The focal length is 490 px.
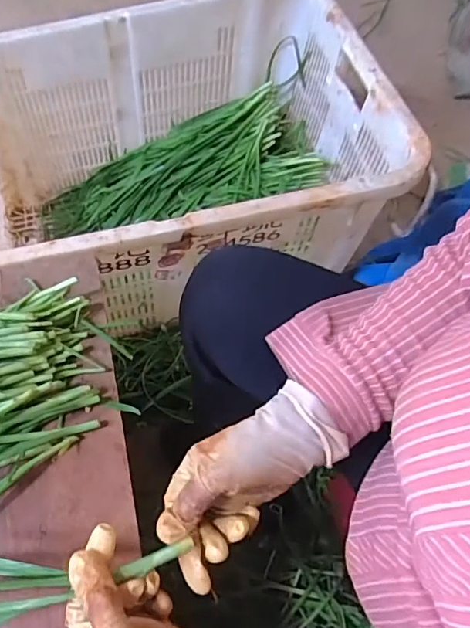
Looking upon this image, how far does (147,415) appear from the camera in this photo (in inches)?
32.56

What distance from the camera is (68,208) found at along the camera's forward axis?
102.0cm

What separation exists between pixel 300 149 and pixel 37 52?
19.28 inches

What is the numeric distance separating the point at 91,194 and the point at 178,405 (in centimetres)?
49.2

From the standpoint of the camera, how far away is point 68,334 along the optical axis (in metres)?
0.493

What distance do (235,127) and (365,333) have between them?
66.4cm

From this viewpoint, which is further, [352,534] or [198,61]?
[198,61]

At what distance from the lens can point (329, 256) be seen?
0.862 metres

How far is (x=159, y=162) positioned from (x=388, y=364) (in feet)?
2.335

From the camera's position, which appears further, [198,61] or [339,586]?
[198,61]

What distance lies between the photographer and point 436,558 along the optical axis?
26.2 centimetres

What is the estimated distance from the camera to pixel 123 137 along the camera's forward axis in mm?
992

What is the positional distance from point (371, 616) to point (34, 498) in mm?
294

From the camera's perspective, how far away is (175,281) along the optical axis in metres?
0.717

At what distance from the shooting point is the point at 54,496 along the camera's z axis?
0.426 meters

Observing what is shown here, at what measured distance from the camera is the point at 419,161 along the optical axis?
0.656m

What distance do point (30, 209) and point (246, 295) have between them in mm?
748

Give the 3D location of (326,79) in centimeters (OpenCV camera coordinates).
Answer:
(13.2, -37.4, 85.1)

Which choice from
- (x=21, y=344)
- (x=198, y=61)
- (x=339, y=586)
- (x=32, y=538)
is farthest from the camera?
(x=198, y=61)

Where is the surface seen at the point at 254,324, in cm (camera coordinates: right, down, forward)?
(1.3, 1.2, 49.9)

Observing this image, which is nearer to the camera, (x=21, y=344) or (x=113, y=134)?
(x=21, y=344)

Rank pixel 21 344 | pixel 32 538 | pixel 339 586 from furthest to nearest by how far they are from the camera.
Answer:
pixel 339 586 > pixel 21 344 > pixel 32 538

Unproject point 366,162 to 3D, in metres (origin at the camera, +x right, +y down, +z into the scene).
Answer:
(0.176, -0.216, 0.774)
